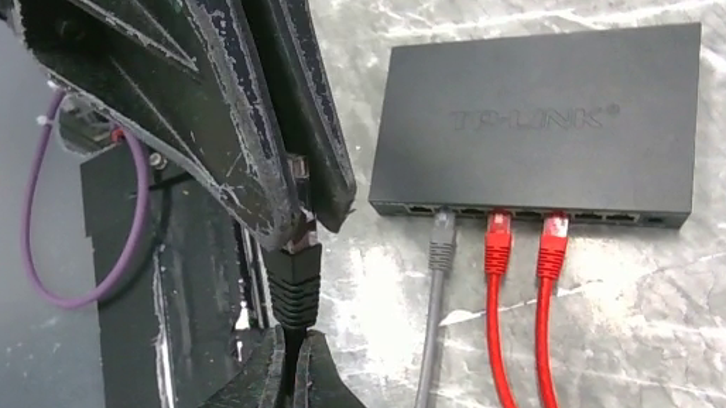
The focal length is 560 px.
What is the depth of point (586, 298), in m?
0.286
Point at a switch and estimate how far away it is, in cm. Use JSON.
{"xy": [537, 108], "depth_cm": 29.2}
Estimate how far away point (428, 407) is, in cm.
30.4
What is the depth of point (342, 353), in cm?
33.0
